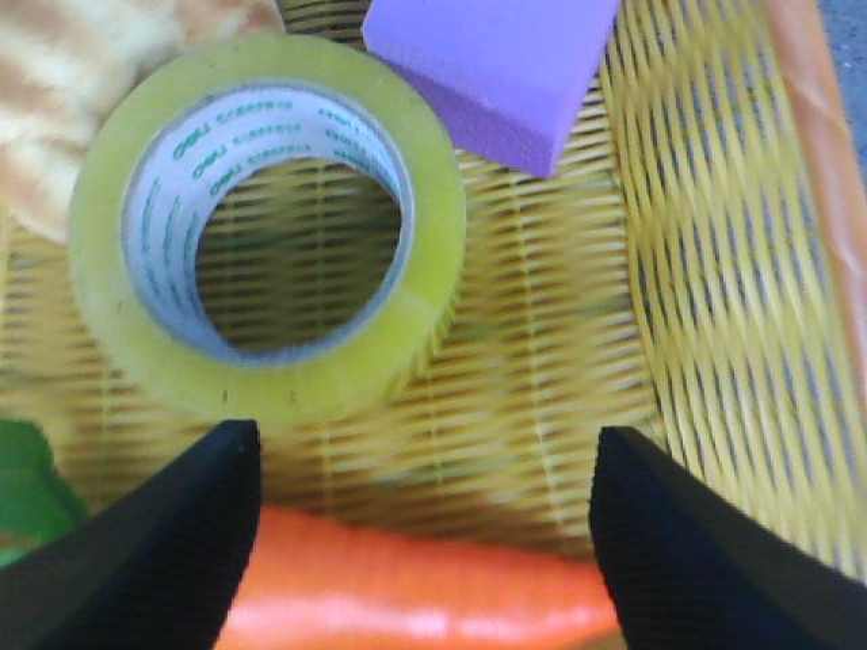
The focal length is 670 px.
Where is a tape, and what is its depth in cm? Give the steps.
Location: (248, 104)
Edges: (70, 212), (463, 242)
Size in the image = √((463 − 70)² + (242 − 212)²) = 394 px
Physical size ≈ 11.2 cm
Distance from the camera = focal length × physical size / size in the image = 670 × 11.2 / 394 = 19.0 cm
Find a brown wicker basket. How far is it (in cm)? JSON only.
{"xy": [669, 287], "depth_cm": 21.2}
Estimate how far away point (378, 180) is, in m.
0.232
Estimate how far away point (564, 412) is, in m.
0.214
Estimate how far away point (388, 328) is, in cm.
17.8
